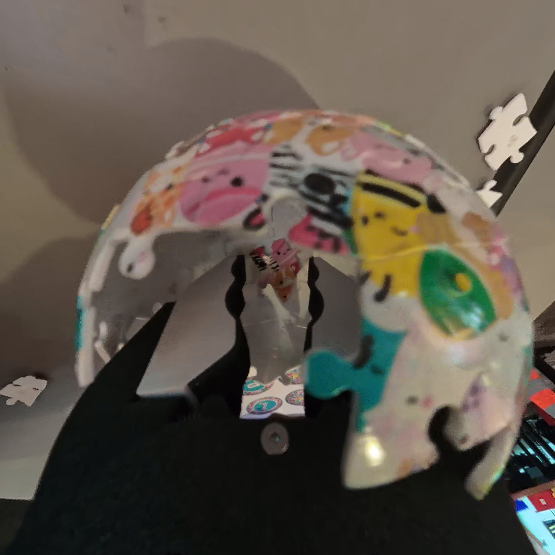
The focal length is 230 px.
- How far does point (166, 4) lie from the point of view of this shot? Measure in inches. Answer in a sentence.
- Point (166, 4) has a depth from the camera of 3.3 inches.
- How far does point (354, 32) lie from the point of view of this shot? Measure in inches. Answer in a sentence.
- Point (354, 32) has a depth from the camera of 3.8 inches.
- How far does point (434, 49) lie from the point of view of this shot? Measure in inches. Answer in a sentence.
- Point (434, 49) has a depth from the camera of 4.2 inches.
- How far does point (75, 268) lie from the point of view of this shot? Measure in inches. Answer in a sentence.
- Point (75, 268) has a depth from the camera of 5.4 inches.
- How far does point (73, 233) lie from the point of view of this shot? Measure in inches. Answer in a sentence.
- Point (73, 233) has a depth from the camera of 4.9 inches.
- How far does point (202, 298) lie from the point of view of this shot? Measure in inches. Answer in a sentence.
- Point (202, 298) has a depth from the camera of 3.7 inches.
